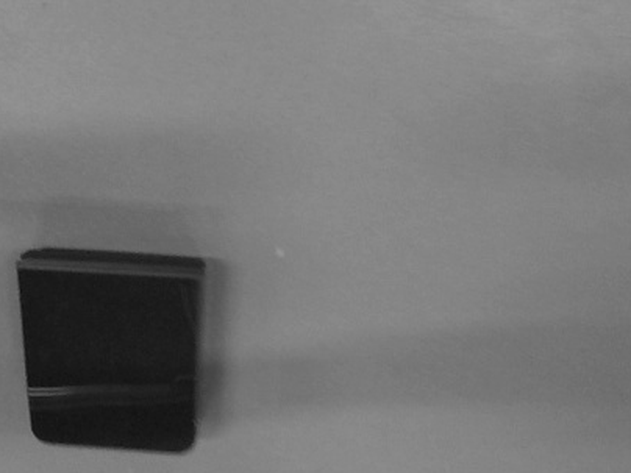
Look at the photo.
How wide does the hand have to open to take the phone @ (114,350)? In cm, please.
~7.0 cm

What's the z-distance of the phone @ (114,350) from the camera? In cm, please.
~23.8 cm

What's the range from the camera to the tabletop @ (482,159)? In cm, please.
~22.0 cm

